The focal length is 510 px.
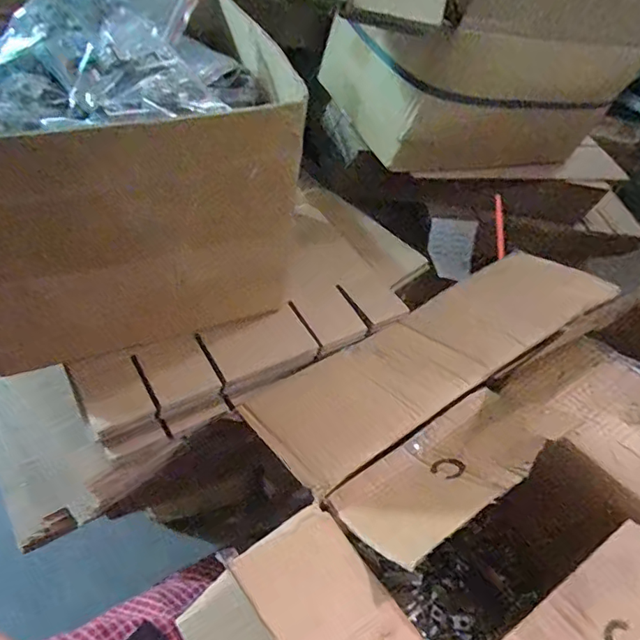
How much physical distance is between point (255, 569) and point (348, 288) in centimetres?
39.7

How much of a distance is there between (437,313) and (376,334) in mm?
83

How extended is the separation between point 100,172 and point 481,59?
627mm

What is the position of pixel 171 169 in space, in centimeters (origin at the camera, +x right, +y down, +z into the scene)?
(-11.9, -11.8, 40.6)

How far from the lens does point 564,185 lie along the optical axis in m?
1.029

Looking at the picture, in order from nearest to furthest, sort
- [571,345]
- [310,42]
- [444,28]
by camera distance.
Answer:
[571,345], [444,28], [310,42]

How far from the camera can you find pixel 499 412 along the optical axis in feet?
1.642

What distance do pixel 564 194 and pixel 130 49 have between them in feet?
2.890

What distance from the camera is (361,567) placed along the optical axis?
386mm

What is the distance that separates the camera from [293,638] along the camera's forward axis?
1.060ft

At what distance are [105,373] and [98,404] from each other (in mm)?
35

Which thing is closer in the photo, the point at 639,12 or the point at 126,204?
the point at 126,204

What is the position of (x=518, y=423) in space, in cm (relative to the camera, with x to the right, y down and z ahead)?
(18.1, 9.7, 46.6)

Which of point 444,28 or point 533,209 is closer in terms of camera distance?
point 444,28

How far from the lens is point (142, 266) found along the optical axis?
46.7 centimetres

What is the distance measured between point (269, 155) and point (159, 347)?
22.3cm

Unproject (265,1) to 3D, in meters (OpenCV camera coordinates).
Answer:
(-0.073, -0.408, 0.686)

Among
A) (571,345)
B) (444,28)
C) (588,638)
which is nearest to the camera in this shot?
(588,638)

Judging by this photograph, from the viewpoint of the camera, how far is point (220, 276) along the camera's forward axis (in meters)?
0.523

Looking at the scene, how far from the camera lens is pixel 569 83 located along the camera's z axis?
0.891 metres

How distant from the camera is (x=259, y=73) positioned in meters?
0.528

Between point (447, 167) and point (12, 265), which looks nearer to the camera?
point (12, 265)

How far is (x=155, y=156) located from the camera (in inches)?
15.26
